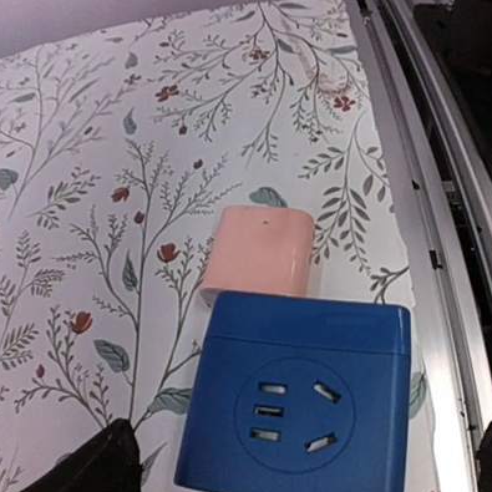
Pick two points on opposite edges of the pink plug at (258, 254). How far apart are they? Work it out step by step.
Real size ≈ 4.3 cm
Edge pixels: (209, 254), (312, 254)
Apparent size = 312 - 209 = 103 px
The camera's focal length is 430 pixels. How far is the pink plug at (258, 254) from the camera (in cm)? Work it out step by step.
Distance = focal length * real size / apparent size = 430 * 4.3 / 103 = 18.0 cm
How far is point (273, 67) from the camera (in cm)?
29.8
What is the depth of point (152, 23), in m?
0.369
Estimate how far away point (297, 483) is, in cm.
9.1
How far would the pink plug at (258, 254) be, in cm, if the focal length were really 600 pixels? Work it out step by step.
Distance = focal length * real size / apparent size = 600 * 4.3 / 103 = 25.0 cm
